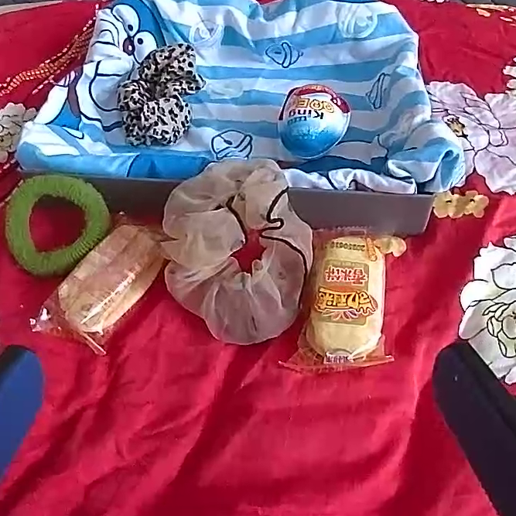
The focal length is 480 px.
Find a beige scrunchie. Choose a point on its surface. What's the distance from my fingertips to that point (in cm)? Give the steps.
Where the fingertips would meet: at (246, 342), depth: about 12.9 cm
Beige scrunchie: at (237, 250), depth: about 27.6 cm
Forward = object depth - fingertip depth = 27.6 - 12.9 = 14.7 cm
Right of the fingertips: about -0.4 cm
Down from the fingertips: about -1.4 cm
Straight-line distance = sqrt(forward^2 + right^2 + down^2) = sqrt(14.7^2 + (-0.4)^2 + (-1.4)^2) = 14.8 cm
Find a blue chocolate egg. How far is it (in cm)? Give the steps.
Pixel: (312, 124)
Edge pixels: (281, 108), (342, 136)
Size in pixels = sqrt((342 - 281)^2 + (136 - 108)^2) = 67 px
Physical size: about 4.9 cm
Depth = focal length * physical size / size in pixels = 480 * 4.9 / 67 = 35.1 cm
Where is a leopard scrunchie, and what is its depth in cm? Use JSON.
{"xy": [157, 104], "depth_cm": 37.6}
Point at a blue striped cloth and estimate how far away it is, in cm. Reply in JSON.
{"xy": [262, 57], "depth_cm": 45.5}
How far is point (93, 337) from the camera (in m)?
0.27
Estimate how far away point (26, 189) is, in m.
0.32
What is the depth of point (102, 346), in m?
0.27
